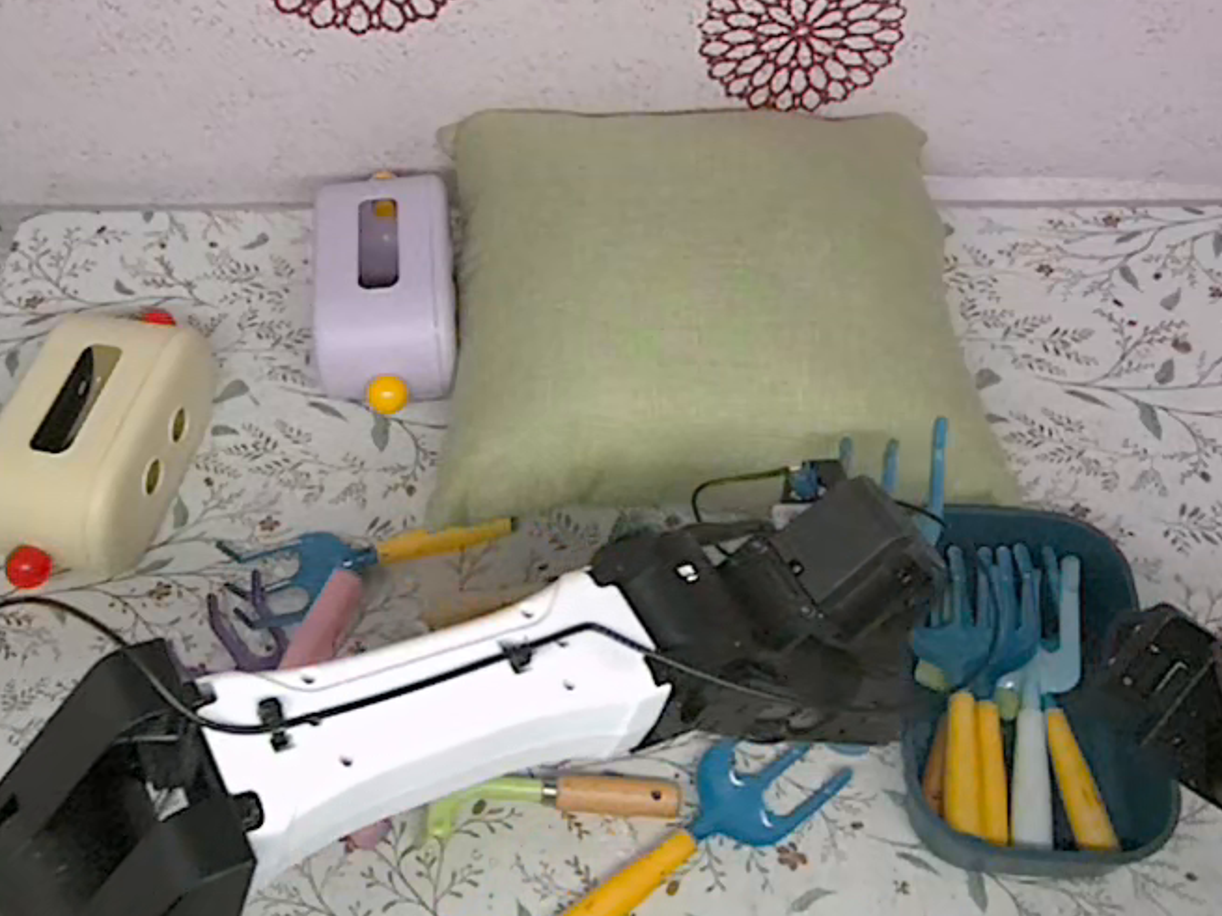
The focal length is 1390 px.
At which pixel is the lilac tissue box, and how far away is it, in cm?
(385, 237), 108.5 cm
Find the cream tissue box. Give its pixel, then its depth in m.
(94, 450), 0.959 m
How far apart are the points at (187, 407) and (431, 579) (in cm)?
22.3
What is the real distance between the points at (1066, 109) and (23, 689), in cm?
96.5
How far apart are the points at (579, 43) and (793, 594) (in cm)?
66.3
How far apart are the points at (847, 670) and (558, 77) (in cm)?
63.6
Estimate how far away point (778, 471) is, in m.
0.741
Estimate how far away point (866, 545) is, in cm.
60.0
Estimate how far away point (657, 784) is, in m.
0.890
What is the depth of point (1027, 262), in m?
1.207
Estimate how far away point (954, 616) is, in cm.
96.4
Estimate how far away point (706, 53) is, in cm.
117.6
